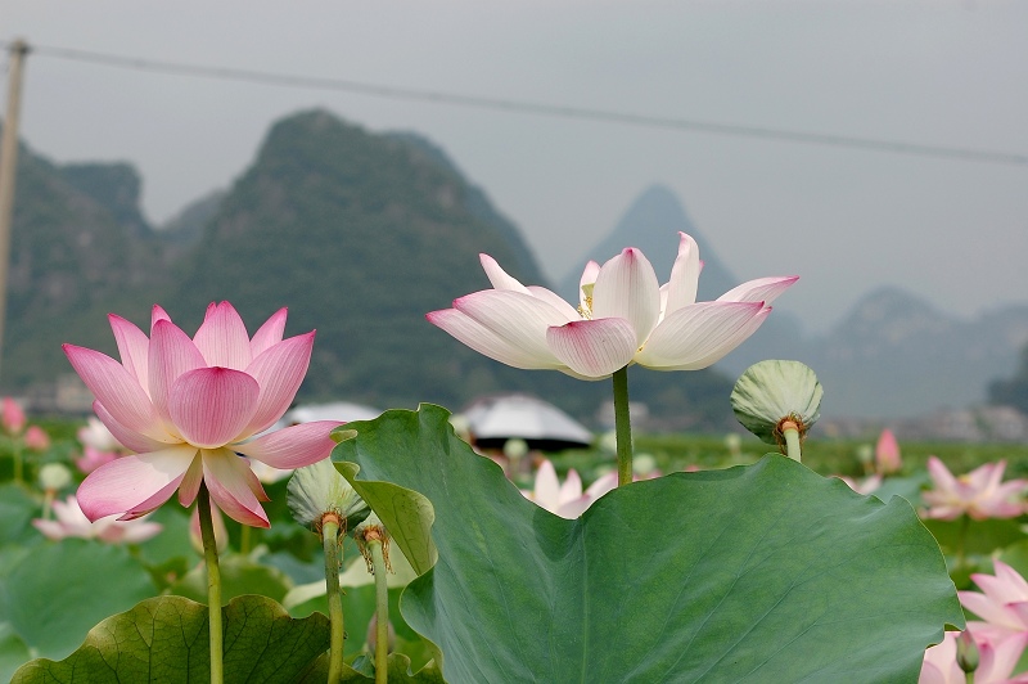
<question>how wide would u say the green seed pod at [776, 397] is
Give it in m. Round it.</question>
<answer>Around 0.07 metres, I'd say.</answer>
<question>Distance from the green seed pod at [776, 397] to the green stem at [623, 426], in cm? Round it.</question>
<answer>It comes to 13 centimetres.</answer>
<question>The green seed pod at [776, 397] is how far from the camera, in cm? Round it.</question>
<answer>Around 105 centimetres.</answer>
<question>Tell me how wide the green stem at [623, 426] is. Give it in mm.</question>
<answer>I'd say 11 millimetres.</answer>
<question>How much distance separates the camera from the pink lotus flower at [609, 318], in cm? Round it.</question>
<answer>99 centimetres, roughly.</answer>
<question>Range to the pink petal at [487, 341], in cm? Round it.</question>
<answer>It's about 102 centimetres away.</answer>
